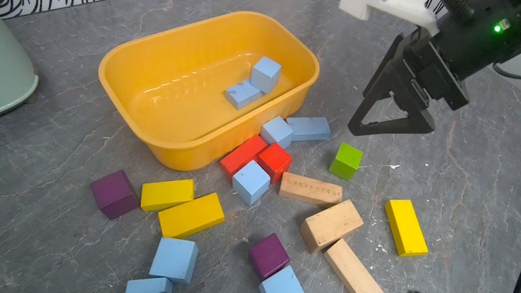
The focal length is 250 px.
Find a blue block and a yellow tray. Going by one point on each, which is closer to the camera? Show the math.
Blue block: pixel (281, 289), depth ≈ 21.9 cm
Yellow tray: pixel (167, 75), depth ≈ 34.4 cm
Comparison: 21.9 < 34.4
Answer: blue block
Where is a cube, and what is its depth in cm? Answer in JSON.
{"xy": [113, 192], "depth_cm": 23.6}
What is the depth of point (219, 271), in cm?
24.5
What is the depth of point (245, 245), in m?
0.262
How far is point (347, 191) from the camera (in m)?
0.319
